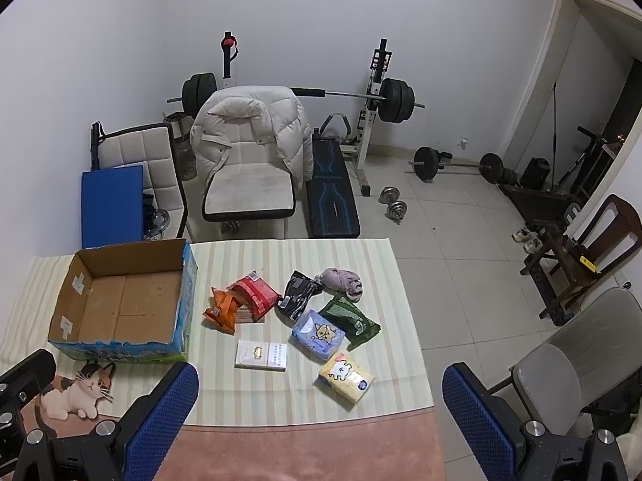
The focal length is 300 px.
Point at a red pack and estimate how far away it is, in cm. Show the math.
Position in the image: (259, 295)
Edge pixels: (240, 278), (268, 309)
Size in pixels = √((268 - 240)² + (309 - 278)²) = 42 px
Actual size ≈ 10.2 cm
Depth = focal length × actual size / size in pixels = 300 × 10.2 / 42 = 72.9 cm
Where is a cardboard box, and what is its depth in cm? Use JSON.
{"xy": [124, 301], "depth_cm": 66.0}
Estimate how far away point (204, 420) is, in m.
0.552
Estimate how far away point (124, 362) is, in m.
0.578
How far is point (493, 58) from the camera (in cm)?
159.3
